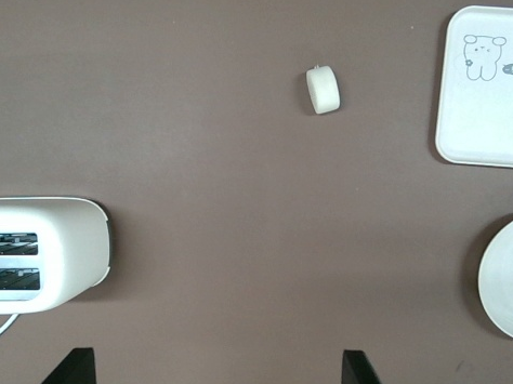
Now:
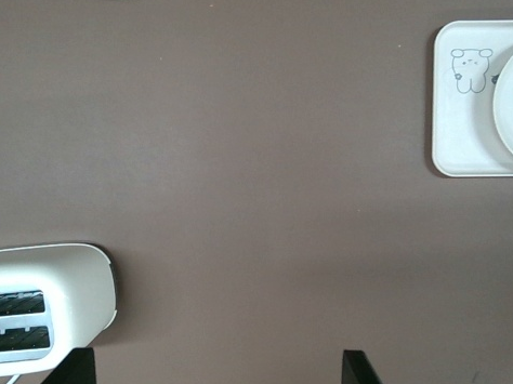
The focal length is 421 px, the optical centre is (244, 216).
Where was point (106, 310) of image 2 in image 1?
[100, 266]
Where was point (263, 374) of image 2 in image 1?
[249, 343]
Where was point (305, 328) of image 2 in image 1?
[294, 301]
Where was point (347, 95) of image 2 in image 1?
[356, 73]
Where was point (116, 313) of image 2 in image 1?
[109, 269]
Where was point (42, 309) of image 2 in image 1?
[35, 253]
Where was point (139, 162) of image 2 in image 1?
[143, 123]
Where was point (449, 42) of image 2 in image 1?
[462, 27]
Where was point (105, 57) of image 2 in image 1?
[119, 17]
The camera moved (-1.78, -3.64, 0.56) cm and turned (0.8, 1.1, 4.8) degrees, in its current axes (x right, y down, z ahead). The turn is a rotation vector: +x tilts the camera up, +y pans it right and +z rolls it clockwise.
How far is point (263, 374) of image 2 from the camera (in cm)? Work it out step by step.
Same point in image 1: (249, 343)
Lens distortion: small
Corrected for the turn = (249, 343) rotated by (-0.8, -1.1, -4.8) degrees = (252, 349)
Parallax in y = 349 - 374 = -25 px
Pixels from centre = 349 - 216 = 133 px
Depth = (focal length · move down - pixels from centre · move ahead) / parallax = (421 · (-3.64) - 133 · 0.56) / (-25) = (-1532.44 - 74.48) / (-25) = -1606.92 / (-25) = 64.3 cm
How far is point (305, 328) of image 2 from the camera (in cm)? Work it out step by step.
Same point in image 1: (294, 301)
Lens distortion: small
Corrected for the turn = (294, 301) rotated by (-0.8, -1.1, -4.8) degrees = (293, 303)
Parallax in y = 303 - 328 = -25 px
Pixels from centre = 303 - 216 = 87 px
Depth = (focal length · move down - pixels from centre · move ahead) / parallax = (421 · (-3.64) - 87 · 0.56) / (-25) = (-1532.44 - 48.72) / (-25) = -1581.16 / (-25) = 63.2 cm
